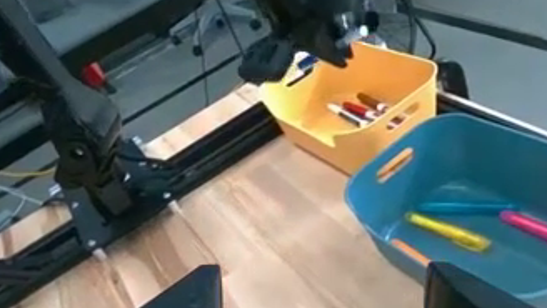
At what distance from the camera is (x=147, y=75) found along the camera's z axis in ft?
11.210

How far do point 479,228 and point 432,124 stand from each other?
0.352 feet

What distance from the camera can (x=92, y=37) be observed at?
38.78 inches

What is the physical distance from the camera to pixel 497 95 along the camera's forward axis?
217.3 cm

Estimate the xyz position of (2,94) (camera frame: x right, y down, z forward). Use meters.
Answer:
(-0.500, -0.110, 1.006)

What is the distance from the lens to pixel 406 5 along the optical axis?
2.402 meters

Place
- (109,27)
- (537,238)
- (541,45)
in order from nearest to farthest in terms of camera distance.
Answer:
(537,238), (109,27), (541,45)

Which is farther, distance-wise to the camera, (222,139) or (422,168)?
(222,139)

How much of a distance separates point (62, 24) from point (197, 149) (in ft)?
1.725

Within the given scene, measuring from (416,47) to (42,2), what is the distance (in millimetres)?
1716

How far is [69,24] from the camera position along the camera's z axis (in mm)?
1084

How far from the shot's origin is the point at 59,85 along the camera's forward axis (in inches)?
23.29

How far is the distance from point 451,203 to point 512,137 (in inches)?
3.53

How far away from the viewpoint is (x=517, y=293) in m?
0.427

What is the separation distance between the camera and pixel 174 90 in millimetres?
3109

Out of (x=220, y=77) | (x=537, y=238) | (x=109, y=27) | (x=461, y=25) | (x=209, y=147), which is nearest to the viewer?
(x=537, y=238)

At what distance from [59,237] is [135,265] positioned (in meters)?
0.141

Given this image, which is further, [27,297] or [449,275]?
[27,297]

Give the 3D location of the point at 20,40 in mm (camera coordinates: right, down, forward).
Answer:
(-257, -115, 559)

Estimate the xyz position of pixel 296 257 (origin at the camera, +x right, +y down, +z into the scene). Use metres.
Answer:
(0.023, 0.107, 0.550)

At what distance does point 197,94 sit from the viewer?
9.903 feet

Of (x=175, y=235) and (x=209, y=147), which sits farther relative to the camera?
(x=209, y=147)

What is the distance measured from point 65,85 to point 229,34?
2900 mm
